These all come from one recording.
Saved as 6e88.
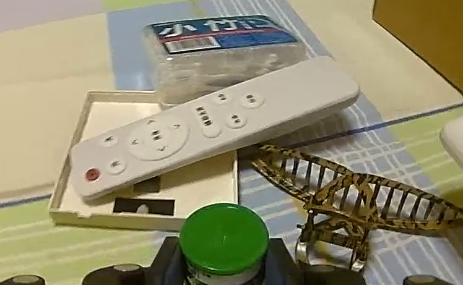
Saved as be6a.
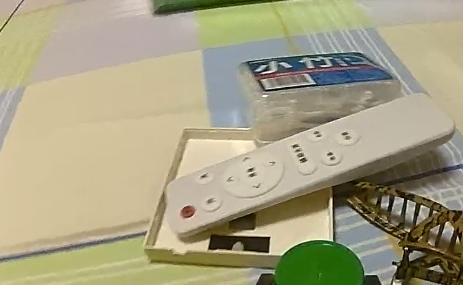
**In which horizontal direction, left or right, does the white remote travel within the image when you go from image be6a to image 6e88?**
left

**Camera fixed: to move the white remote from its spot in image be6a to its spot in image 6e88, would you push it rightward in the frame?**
no

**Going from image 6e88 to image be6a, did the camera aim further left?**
yes

